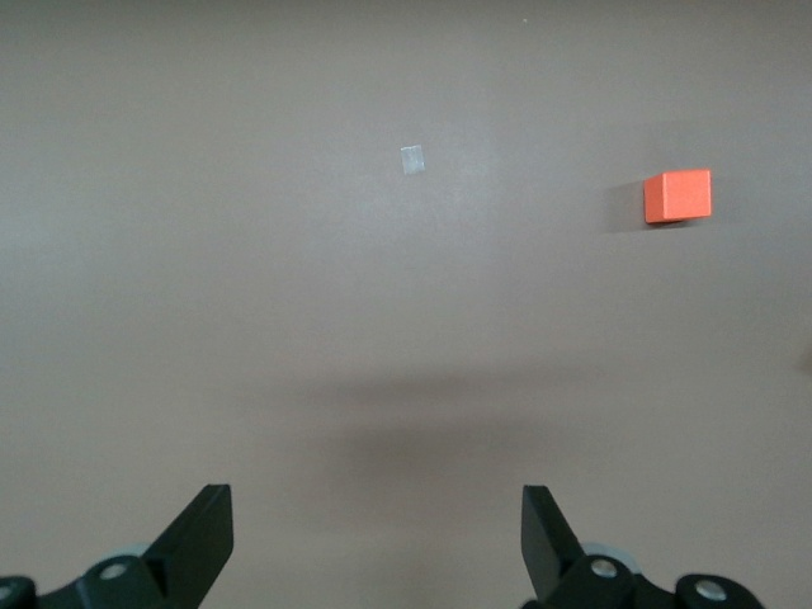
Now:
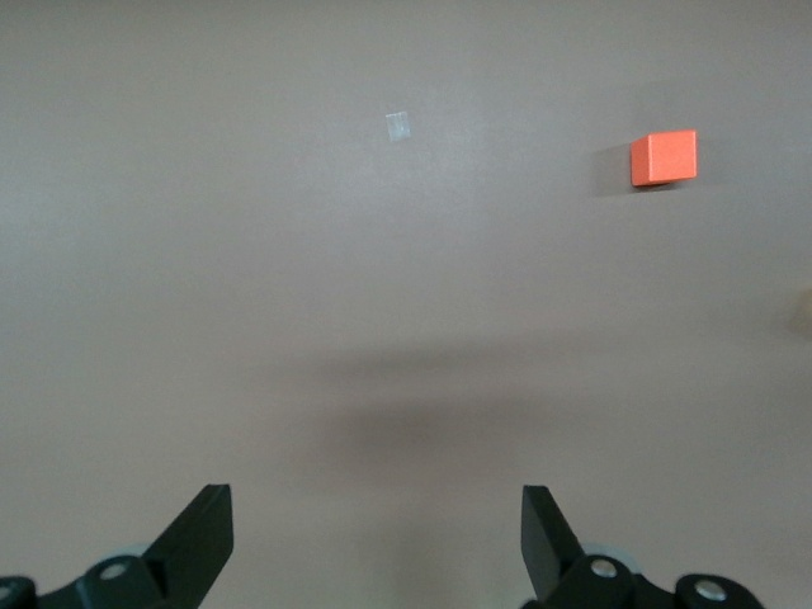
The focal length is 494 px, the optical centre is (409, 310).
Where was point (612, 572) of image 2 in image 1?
on the gripper
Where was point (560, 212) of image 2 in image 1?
[573, 247]
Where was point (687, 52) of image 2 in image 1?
[699, 93]
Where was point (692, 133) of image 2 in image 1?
[706, 173]
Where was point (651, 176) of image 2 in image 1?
[665, 214]
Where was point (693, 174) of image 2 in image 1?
[707, 212]
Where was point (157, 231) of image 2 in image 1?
[168, 258]
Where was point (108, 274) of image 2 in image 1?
[116, 300]
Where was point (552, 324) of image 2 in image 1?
[564, 359]
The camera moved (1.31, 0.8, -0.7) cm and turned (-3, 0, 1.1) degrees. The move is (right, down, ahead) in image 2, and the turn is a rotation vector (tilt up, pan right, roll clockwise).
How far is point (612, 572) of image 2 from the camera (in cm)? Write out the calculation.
Match in image 1: it moves with the camera, so can't triangulate
Depth ≈ 10.2 cm
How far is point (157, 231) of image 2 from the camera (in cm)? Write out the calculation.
Match in image 1: (168, 258)
Lens distortion: small
Without the rotation = (168, 258) rotated by (3, 0, -1.1) degrees = (165, 236)
Shift in x = 165 - 157 = 8 px, too small to triangulate
Depth ≈ 59.3 cm
